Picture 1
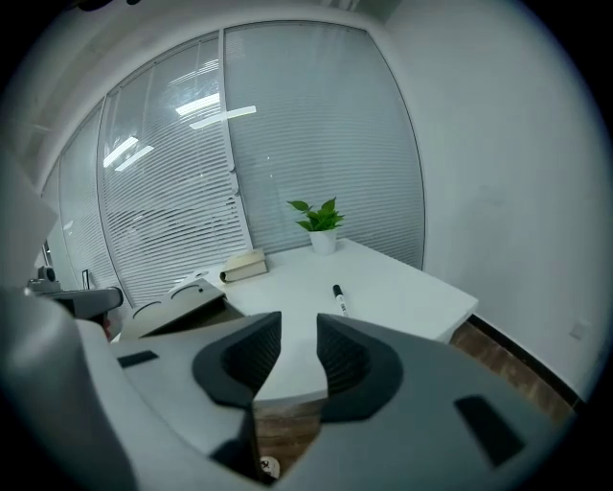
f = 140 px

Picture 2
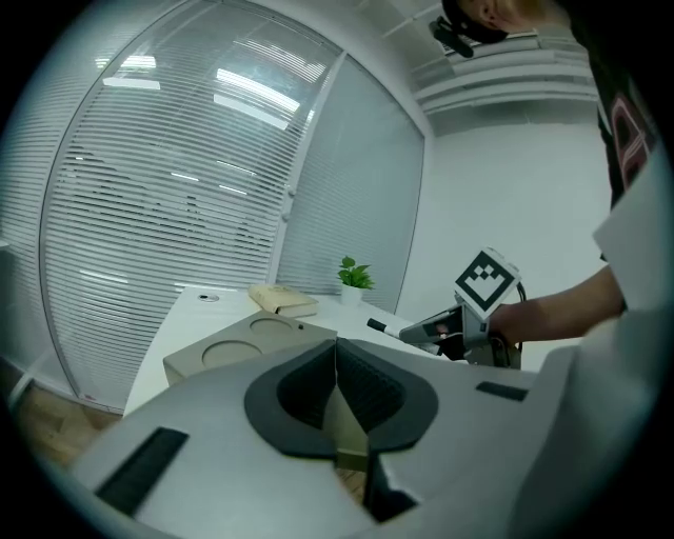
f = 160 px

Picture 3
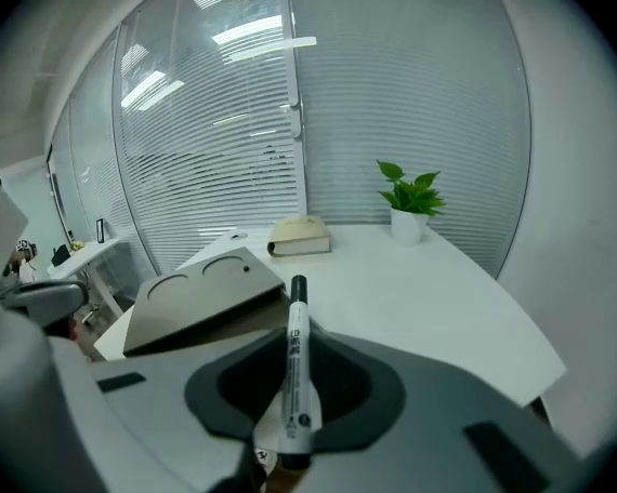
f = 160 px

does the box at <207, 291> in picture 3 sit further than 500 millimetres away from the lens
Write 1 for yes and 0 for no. 0
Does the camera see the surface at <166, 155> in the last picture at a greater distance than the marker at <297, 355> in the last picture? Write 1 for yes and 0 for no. 1
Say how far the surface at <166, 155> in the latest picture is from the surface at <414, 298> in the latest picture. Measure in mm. roughly 1018 millimetres
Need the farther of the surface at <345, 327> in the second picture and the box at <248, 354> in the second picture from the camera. the surface at <345, 327> in the second picture
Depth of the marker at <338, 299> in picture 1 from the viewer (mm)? roughly 255 millimetres
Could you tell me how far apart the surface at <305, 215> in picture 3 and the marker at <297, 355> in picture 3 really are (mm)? roughly 515 millimetres
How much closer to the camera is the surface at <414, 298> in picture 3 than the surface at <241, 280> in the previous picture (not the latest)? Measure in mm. 316 millimetres
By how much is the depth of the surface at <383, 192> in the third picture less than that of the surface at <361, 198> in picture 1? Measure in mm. 281 millimetres
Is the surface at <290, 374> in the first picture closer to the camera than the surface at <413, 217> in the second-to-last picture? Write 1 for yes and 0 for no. 1
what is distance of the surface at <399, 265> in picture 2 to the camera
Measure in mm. roughly 1206 millimetres
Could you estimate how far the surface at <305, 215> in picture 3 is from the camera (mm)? roughly 579 millimetres
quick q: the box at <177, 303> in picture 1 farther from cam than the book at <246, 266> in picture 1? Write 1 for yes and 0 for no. 0
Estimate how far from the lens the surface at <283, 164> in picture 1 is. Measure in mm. roughly 613 millimetres
